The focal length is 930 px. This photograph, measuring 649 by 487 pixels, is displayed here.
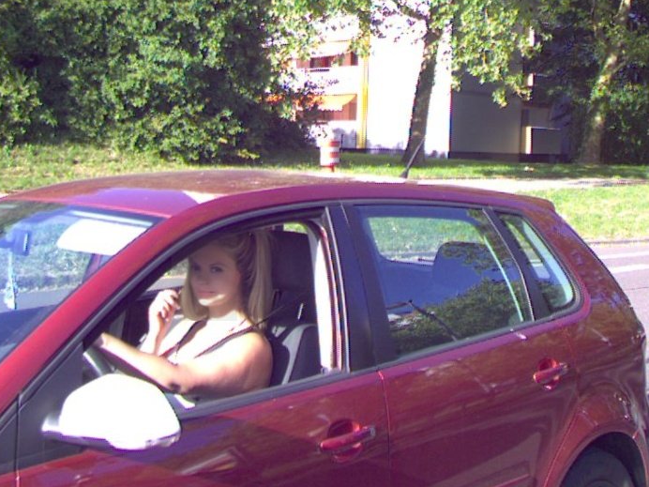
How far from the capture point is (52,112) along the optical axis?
20413 mm

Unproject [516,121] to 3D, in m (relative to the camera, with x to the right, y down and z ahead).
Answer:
(10.03, -6.25, 49.87)

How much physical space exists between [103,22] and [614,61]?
21841 millimetres

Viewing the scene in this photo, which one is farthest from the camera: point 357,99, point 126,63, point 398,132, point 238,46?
point 357,99

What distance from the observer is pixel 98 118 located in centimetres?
2125

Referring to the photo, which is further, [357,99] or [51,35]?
[357,99]

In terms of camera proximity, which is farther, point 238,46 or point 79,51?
point 238,46

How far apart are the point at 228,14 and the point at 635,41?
60.0 feet

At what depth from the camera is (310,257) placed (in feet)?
13.4

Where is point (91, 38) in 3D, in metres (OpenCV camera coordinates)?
(-5.62, -4.70, 21.65)

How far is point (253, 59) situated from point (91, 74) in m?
4.69

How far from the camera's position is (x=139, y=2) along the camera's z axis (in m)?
21.7

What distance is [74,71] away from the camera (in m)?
21.5

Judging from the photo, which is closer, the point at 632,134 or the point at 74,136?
the point at 74,136

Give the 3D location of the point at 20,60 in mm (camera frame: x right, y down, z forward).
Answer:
(-7300, -4192, 21470)

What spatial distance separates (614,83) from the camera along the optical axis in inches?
1429

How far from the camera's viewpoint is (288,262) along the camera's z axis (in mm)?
4027

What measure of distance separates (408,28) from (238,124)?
17288mm

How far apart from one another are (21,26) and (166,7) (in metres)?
3.44

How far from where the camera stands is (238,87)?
23.3 m

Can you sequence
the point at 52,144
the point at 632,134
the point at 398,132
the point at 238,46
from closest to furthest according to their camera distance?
the point at 52,144 < the point at 238,46 < the point at 632,134 < the point at 398,132

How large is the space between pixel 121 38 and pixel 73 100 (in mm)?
1851

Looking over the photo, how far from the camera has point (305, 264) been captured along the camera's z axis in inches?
162
